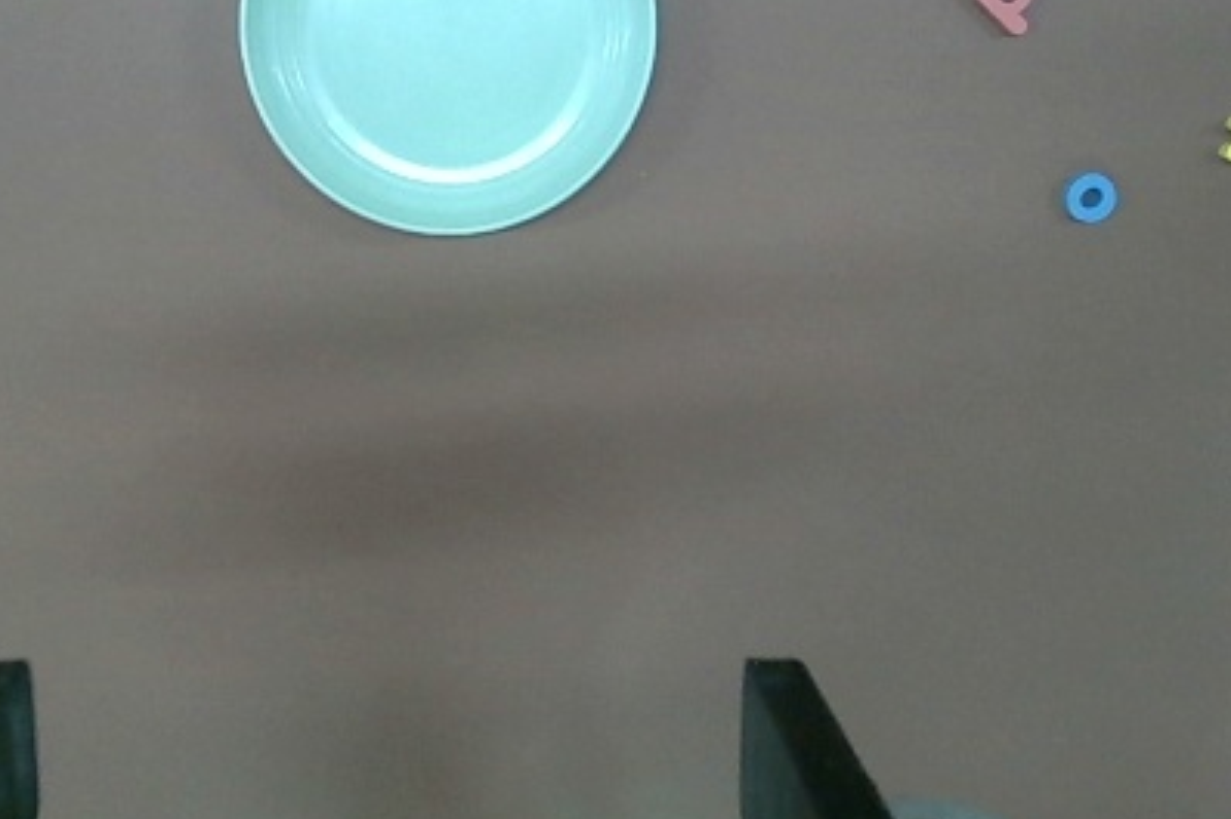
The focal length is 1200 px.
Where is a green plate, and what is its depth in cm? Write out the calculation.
Pixel: (450, 26)
Opposite edges: (239, 26), (657, 26)
Size in pixels = 657 − 239 = 418 px
Real size ≈ 19.8 cm
Distance = focal length × real size / size in pixels = 1200 × 19.8 / 418 = 56.8 cm
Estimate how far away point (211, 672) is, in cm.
66.1
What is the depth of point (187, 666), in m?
0.660
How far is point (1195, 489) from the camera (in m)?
0.636
